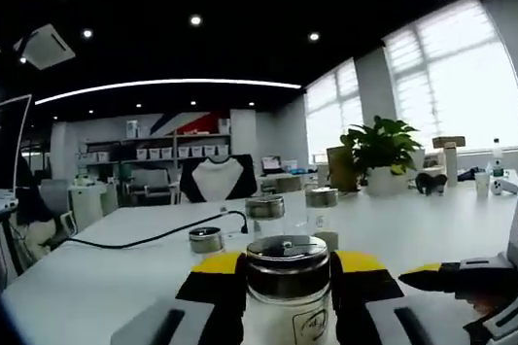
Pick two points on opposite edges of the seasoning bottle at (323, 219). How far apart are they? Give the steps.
Physical size ≈ 4.1 cm
Edge pixels: (307, 219), (333, 219)
Size in the image = 333 − 307 = 26 px
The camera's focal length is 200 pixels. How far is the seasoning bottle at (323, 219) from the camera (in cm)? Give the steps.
Distance = focal length × physical size / size in the image = 200 × 4.1 / 26 = 31.5 cm
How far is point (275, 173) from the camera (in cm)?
341.8
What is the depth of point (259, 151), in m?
5.317
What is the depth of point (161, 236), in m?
0.369
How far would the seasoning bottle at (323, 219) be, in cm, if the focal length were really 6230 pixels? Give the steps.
Distance = focal length × physical size / size in the image = 6230 × 4.1 / 26 = 982.4 cm
